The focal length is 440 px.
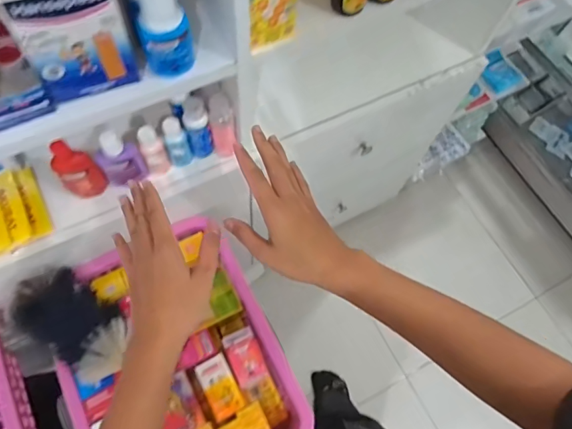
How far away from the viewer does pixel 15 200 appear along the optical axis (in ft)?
2.117

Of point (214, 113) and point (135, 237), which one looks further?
point (214, 113)

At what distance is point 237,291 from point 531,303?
1.060 m

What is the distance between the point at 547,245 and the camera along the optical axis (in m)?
1.434

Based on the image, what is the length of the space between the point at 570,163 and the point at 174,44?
1.356m

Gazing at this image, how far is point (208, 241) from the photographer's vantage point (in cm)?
41.1

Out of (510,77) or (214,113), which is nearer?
(214,113)

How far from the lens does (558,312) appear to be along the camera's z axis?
1350 mm

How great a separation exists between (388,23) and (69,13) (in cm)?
61.7

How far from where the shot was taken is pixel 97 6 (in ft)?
1.280

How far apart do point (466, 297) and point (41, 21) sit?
4.520 ft

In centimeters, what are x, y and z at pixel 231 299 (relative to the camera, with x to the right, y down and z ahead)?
(-9.3, 14.5, 75.6)

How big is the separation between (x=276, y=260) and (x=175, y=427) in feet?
1.213

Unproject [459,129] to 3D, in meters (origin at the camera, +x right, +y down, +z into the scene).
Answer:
(0.561, -0.278, 1.409)

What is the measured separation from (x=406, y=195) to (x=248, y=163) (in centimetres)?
104.1

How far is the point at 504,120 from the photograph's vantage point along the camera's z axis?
55.79 inches

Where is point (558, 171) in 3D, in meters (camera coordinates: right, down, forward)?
(0.850, -0.134, 1.362)

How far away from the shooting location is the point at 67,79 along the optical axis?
17.76 inches

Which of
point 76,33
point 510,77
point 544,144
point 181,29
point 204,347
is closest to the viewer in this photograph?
point 76,33

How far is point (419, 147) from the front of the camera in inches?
48.92

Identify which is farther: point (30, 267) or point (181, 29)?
point (30, 267)

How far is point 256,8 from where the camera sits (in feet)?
1.551

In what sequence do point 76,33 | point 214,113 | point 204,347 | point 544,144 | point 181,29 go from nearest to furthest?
point 76,33
point 181,29
point 214,113
point 204,347
point 544,144
